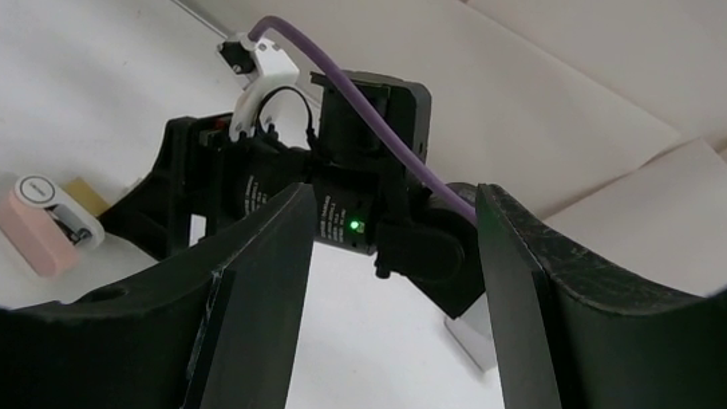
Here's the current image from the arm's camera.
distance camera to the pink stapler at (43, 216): 34.1cm.
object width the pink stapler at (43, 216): 6.1cm.
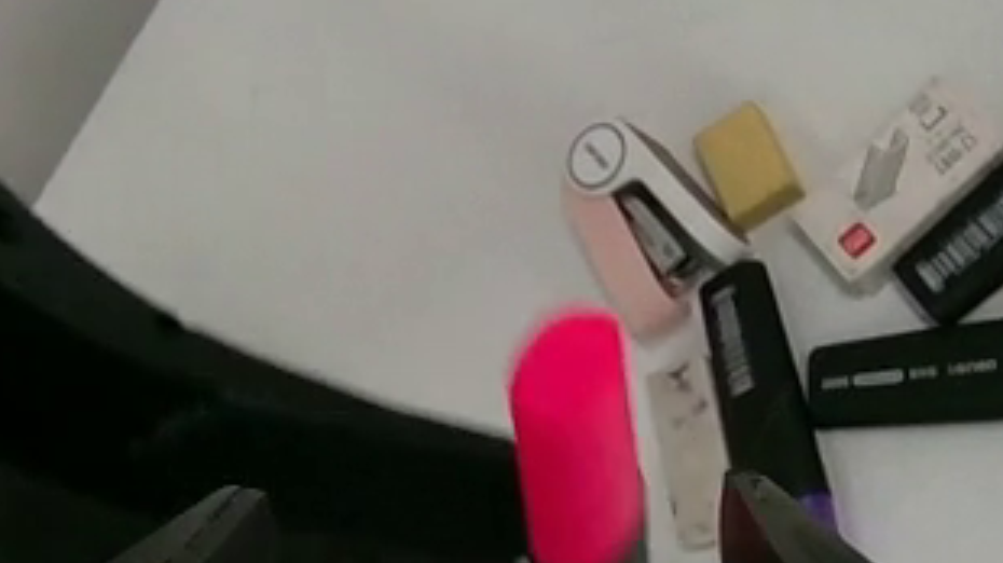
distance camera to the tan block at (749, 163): 37.8cm.
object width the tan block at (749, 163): 2.4cm.
